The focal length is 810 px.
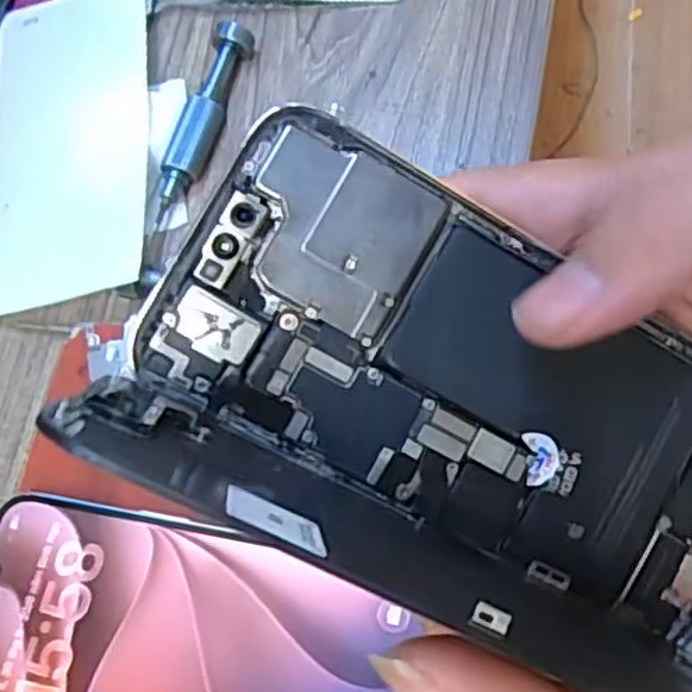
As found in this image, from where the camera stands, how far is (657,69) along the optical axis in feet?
3.722

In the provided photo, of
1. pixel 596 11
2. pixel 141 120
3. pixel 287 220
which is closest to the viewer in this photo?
pixel 287 220

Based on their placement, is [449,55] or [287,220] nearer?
[287,220]

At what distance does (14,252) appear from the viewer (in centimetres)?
34.8

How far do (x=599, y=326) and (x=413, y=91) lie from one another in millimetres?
222

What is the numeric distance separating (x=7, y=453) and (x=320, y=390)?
0.198m

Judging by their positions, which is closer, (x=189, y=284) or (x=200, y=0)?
(x=189, y=284)

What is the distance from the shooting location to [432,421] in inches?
7.23

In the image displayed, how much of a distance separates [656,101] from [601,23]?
0.145 metres

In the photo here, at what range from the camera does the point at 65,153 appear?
358 mm

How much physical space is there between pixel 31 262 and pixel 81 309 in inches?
1.11

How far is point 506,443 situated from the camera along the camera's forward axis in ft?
0.607

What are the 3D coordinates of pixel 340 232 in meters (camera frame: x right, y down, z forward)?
(-0.001, -0.025, 0.178)

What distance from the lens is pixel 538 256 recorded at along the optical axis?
0.601 ft

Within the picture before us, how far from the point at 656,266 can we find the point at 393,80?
229mm

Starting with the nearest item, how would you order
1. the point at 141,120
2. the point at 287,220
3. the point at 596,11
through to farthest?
the point at 287,220, the point at 141,120, the point at 596,11

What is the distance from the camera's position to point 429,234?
0.180 m

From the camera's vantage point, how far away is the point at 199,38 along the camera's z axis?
1.232 ft

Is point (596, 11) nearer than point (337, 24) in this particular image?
No

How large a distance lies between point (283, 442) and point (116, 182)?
0.677 ft

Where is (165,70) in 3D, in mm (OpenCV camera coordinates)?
(-81, -126, 373)

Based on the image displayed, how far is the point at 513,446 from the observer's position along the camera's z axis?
18.5 cm

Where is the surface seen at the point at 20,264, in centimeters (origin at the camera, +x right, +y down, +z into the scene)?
(-13.1, -3.4, 34.4)
